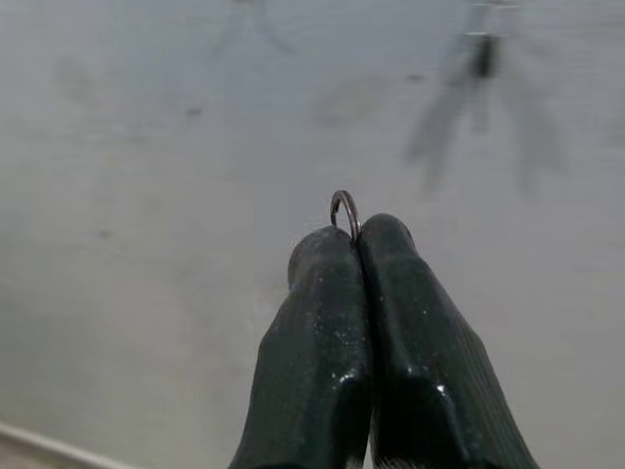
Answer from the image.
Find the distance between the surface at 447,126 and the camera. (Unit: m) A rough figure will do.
0.37

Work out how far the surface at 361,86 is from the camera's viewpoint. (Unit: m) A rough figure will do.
0.38

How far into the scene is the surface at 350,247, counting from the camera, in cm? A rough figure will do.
8

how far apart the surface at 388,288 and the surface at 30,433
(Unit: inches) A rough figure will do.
46

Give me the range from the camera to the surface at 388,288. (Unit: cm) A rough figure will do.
7

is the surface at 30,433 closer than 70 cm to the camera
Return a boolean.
False

